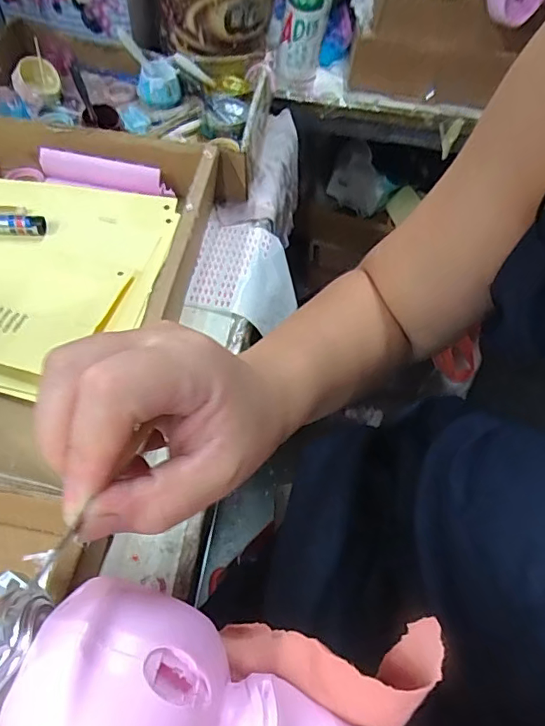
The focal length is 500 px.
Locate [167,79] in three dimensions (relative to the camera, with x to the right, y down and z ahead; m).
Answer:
(-0.120, -0.304, 0.580)

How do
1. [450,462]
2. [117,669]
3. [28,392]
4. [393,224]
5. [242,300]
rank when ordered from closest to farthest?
[117,669], [450,462], [28,392], [242,300], [393,224]

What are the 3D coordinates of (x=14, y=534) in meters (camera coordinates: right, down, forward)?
(-0.157, 0.104, 0.278)

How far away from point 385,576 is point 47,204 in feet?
1.359

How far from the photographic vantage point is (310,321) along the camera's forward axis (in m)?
0.318

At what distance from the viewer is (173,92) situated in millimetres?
585

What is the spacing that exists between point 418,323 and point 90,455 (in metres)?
0.245

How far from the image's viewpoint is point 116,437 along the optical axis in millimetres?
147

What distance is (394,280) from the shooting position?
1.073ft

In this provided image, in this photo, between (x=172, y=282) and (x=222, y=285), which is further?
(x=222, y=285)

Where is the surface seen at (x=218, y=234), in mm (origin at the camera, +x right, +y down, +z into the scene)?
(-54, -115, 478)

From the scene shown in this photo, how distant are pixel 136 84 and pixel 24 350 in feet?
1.340

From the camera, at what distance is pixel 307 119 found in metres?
0.665

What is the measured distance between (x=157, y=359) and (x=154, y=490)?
4.2 cm

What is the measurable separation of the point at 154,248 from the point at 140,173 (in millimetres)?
81

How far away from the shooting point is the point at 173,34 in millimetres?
592

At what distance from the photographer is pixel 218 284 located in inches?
17.35

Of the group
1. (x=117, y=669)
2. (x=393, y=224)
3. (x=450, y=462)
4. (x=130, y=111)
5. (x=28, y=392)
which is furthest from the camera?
(x=393, y=224)

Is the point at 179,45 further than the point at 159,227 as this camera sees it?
Yes

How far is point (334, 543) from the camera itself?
350mm

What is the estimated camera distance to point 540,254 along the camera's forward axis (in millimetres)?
224

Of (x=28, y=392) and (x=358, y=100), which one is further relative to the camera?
(x=358, y=100)

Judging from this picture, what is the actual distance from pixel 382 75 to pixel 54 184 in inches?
15.94
